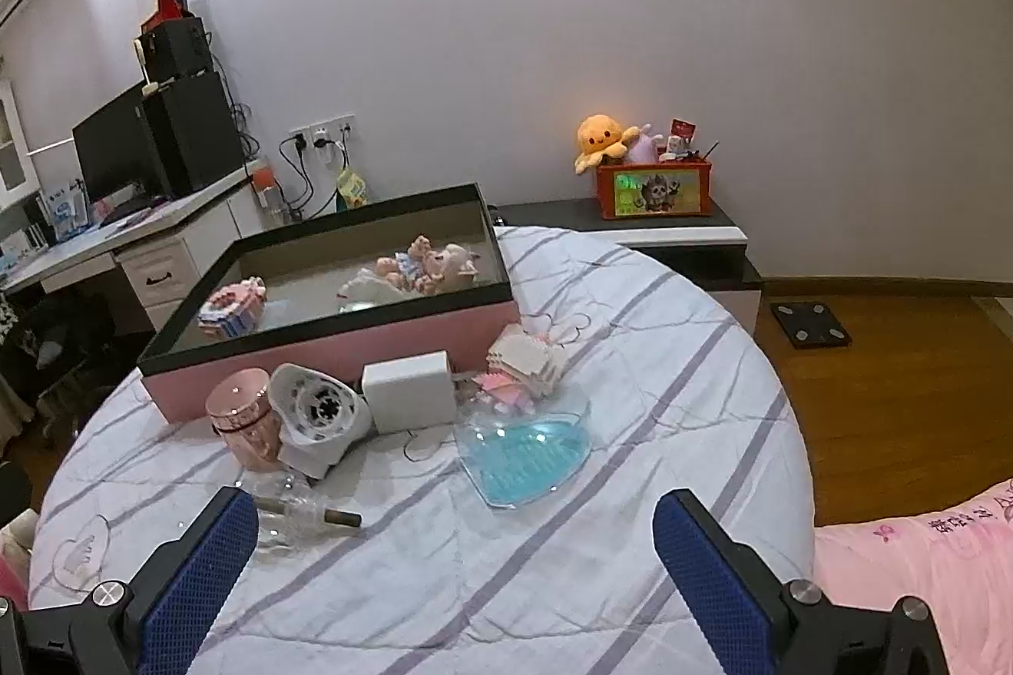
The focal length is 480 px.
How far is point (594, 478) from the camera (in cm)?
21.8
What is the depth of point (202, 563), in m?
0.078
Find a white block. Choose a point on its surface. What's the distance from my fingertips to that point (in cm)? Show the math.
Where the fingertips would meet: at (456, 490), depth ≈ 12.9 cm
White block: at (408, 392), depth ≈ 26.4 cm
Ahead = object depth − fingertip depth = 26.4 − 12.9 = 13.5 cm
Right of the fingertips ≈ -2.6 cm
Down from the fingertips ≈ -1.8 cm
Total distance = √(ahead² + right² + down²) = √(13.5² + (-2.6)² + (-1.8)²) = 13.9 cm
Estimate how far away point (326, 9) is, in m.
1.153
